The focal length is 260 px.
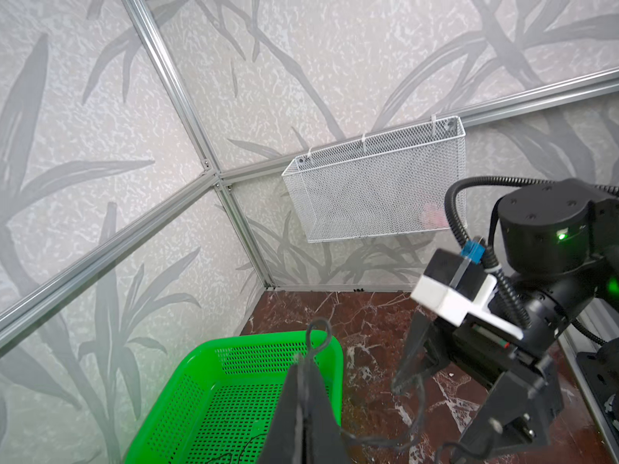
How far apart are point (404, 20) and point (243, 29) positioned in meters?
0.32

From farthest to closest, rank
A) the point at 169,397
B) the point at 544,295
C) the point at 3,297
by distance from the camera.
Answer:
1. the point at 169,397
2. the point at 3,297
3. the point at 544,295

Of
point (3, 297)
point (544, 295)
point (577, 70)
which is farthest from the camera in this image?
point (577, 70)

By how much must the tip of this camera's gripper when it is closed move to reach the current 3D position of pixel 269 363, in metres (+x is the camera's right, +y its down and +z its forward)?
(-0.089, 0.225, 0.489)

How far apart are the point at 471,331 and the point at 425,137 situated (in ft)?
1.25

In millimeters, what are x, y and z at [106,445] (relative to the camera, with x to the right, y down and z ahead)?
(-370, 362, 467)

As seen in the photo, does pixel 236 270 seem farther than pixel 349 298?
Yes

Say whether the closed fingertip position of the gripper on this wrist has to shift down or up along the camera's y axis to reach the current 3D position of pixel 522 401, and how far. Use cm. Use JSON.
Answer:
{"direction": "down", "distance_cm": 6.2}

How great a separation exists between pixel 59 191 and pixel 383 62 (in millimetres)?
621

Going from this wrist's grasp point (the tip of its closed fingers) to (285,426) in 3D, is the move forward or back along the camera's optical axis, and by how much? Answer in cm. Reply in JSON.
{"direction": "back", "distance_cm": 2.8}

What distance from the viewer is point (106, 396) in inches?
18.68

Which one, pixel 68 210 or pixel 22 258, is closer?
pixel 22 258

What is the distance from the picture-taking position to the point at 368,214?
1.855 feet

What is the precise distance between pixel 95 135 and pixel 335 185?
0.47 meters

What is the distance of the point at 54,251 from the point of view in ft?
1.39

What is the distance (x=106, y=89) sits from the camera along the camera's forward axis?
1.682 ft

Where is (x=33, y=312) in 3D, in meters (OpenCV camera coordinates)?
(-0.398, 0.109, 0.368)

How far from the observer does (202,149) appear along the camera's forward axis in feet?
2.29

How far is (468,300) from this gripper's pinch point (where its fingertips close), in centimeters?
15.9

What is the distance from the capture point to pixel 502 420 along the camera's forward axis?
19.1cm

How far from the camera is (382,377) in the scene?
525 mm

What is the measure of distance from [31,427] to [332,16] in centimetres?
80.5

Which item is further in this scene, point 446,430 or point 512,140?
point 512,140

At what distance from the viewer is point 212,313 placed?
71.6 cm

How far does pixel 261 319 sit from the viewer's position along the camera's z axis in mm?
761

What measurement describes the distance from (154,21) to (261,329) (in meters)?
0.75

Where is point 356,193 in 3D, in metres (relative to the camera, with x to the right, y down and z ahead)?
(0.096, -0.075, 0.541)
